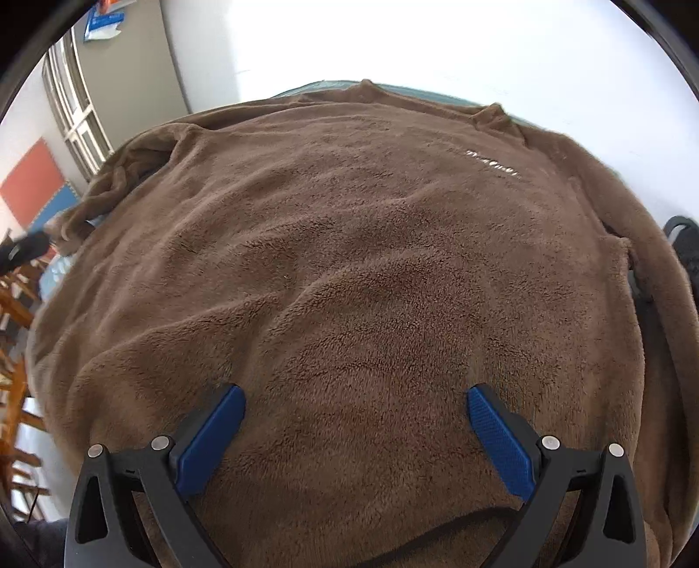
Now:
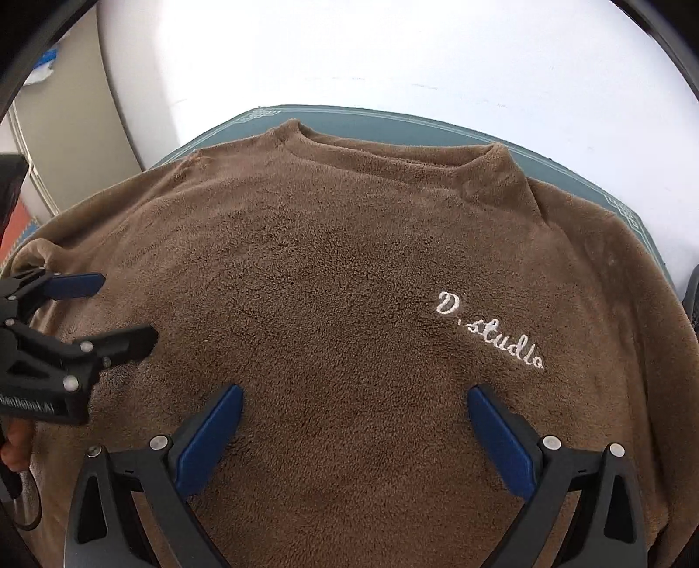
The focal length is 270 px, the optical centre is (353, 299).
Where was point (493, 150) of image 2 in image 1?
[494, 104]
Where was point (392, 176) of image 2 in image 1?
[438, 113]
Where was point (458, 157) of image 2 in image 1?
[474, 109]
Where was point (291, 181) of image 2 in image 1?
[384, 108]
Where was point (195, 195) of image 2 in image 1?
[324, 107]
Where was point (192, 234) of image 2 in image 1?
[333, 119]
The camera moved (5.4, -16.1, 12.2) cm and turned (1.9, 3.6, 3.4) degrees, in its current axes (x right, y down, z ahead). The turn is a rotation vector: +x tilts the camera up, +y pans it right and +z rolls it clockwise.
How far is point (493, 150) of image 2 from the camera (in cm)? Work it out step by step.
Same point in image 1: (494, 104)
Lens distortion: too large to triangulate
Depth: about 17.2 cm
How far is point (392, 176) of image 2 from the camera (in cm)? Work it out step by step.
Same point in image 1: (438, 113)
Lens distortion: too large to triangulate
Depth: about 18.9 cm
